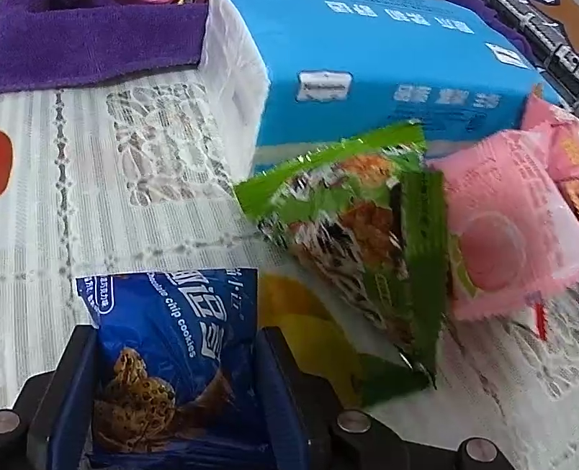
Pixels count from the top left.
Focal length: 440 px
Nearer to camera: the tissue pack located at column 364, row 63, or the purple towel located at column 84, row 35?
The tissue pack.
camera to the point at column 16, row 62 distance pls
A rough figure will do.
17 cm.
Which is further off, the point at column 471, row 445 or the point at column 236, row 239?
The point at column 236, row 239.
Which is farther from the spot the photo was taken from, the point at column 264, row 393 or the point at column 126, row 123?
The point at column 126, row 123.
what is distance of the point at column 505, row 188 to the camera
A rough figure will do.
13 cm.
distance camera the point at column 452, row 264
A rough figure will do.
14 cm.
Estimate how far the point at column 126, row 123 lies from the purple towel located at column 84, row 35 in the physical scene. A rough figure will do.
5 cm.
